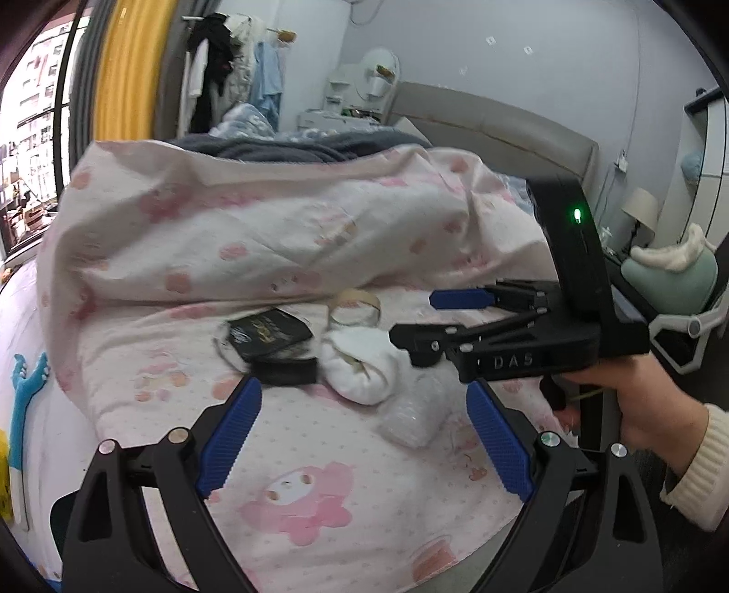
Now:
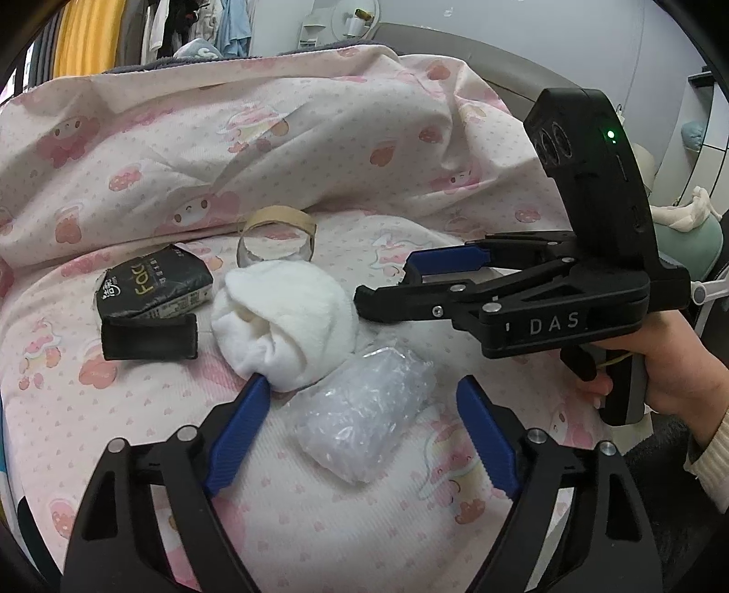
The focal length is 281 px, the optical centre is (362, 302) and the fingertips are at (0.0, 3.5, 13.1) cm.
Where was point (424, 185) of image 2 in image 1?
[447, 264]
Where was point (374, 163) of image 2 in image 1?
[413, 251]
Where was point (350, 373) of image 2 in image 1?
[411, 389]
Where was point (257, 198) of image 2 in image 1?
[333, 278]
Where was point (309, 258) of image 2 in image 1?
[375, 324]
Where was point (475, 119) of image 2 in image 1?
[486, 213]
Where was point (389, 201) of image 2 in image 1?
[422, 277]
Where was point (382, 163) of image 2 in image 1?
[418, 251]
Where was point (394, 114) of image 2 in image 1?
[428, 215]
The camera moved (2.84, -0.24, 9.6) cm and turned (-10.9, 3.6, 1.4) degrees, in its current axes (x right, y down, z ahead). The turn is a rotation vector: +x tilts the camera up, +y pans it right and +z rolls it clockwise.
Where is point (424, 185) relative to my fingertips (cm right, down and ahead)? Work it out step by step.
Same point in image 1: (447, 264)
Lens distortion: too large to triangulate
Depth ≈ 26.7 cm
Right of the camera ≈ 6.4 cm
Down from the camera ≈ -12.0 cm
Offset = (right, down, depth) - fingertips = (6.4, -12.0, 26.7) - (0.0, 3.5, 13.1) = (6.4, -15.5, 13.6) cm
Would the fingertips close on that exact spot? no
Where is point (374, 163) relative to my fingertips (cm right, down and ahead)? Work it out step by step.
Same point in image 1: (413, 251)
Lens distortion: too large to triangulate
Depth ≈ 23.0 cm
Right of the camera ≈ 1.1 cm
Down from the camera ≈ -12.5 cm
Offset = (right, down, depth) - fingertips = (1.1, -12.5, 23.0) - (0.0, 3.5, 13.1) = (1.1, -16.0, 9.9) cm
Would the fingertips close on that exact spot? no
